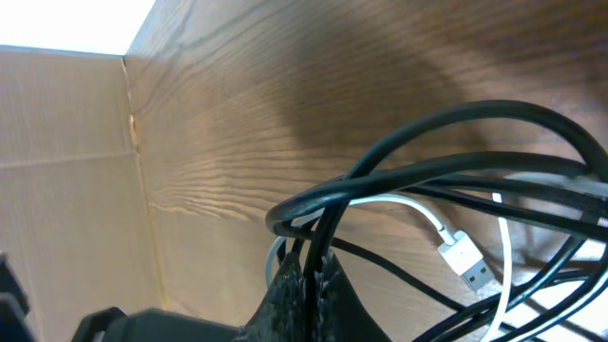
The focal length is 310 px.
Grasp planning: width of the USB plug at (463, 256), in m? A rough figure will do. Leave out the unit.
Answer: 0.02
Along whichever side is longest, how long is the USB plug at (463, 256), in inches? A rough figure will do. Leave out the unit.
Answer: 1
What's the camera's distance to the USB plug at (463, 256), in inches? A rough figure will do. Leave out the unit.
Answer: 7
